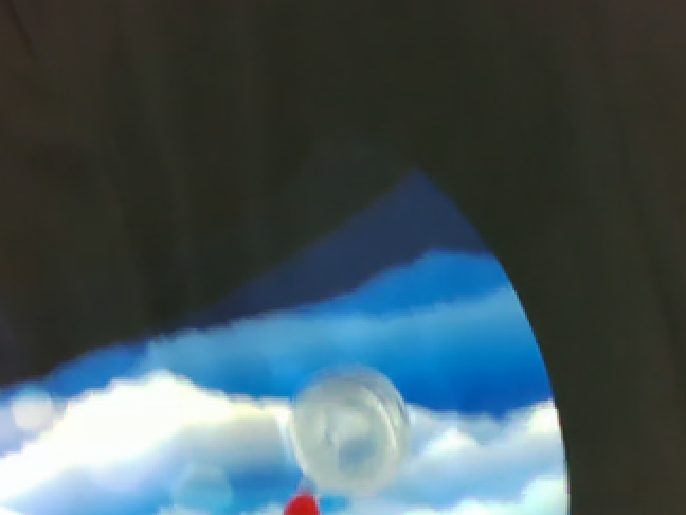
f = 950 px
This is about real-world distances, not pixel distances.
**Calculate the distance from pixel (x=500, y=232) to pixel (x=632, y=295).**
About 6.1 centimeters apart.

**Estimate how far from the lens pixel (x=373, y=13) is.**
42.2 centimeters from the camera.

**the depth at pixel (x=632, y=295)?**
Around 40.2 centimeters.

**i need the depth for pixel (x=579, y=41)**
Approximately 41.3 centimeters.

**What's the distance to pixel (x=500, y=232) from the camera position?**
Roughly 40.9 centimeters from the viewpoint.

